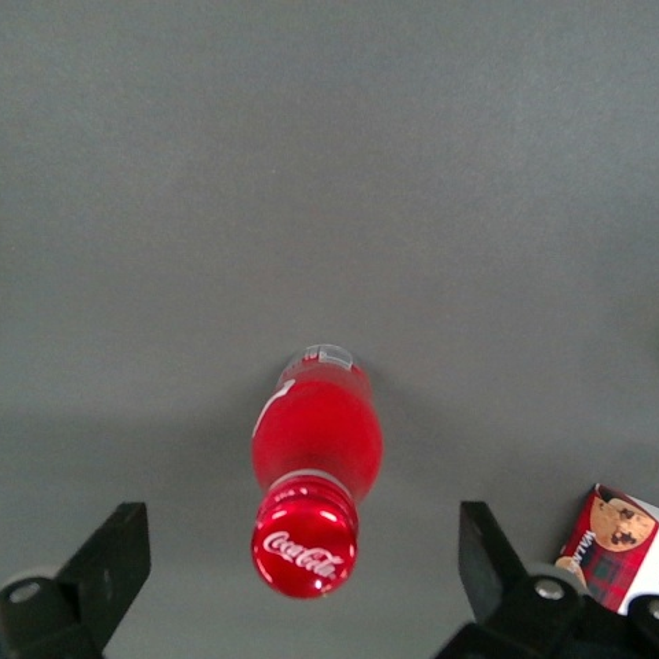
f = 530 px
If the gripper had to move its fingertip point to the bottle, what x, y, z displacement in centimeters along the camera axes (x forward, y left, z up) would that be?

(2.7, -0.5, 1.5)

